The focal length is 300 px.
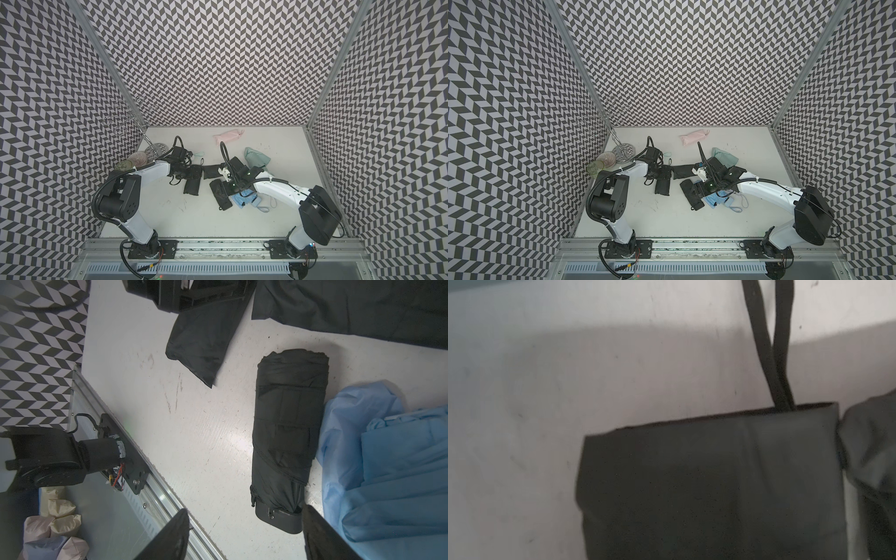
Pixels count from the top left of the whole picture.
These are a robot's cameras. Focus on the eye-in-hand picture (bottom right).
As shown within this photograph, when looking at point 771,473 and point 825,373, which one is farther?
point 825,373

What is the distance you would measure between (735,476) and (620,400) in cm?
4.3

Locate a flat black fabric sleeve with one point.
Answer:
(708,544)

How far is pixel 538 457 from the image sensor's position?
0.10 meters

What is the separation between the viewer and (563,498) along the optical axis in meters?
0.10

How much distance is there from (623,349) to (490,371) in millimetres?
38

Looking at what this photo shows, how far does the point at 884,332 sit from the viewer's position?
0.349ft

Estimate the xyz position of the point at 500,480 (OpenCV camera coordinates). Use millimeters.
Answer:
(-50, 17, 95)

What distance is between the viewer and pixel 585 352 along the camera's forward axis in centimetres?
9.6

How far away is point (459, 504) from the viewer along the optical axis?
0.10m

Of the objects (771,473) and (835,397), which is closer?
(771,473)

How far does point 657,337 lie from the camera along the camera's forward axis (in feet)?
0.32

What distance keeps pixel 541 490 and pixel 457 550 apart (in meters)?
0.03

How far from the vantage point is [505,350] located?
0.09 meters

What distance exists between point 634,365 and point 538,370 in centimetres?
2.8

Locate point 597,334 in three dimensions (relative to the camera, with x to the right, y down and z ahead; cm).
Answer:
(-2.2, -2.4, 9.6)

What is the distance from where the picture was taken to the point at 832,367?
0.344ft
